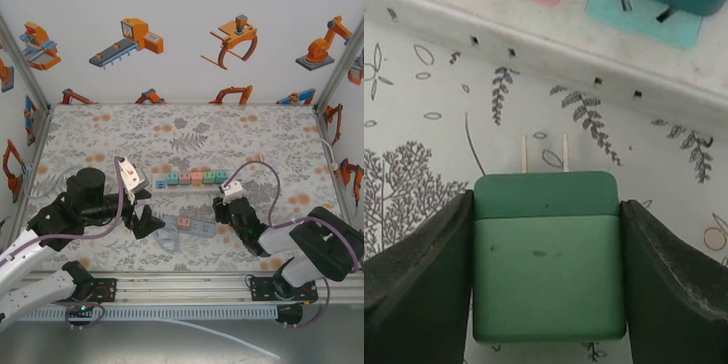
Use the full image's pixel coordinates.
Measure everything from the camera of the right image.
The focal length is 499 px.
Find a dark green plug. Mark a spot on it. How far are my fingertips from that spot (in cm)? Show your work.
Where the fingertips would meet: pixel (549, 211), depth ≈ 14.9 cm
Dark green plug: pixel (549, 257), depth ≈ 12.9 cm
Ahead = object depth - fingertip depth = 12.9 - 14.9 = -2.0 cm
Right of the fingertips ≈ 0.0 cm
Down from the fingertips ≈ 0.9 cm
Total distance = sqrt(ahead^2 + right^2 + down^2) = sqrt((-2.0)^2 + 0.0^2 + 0.9^2) = 2.2 cm
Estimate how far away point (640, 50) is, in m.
0.145
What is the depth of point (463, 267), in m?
0.123
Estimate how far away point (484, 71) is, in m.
0.176
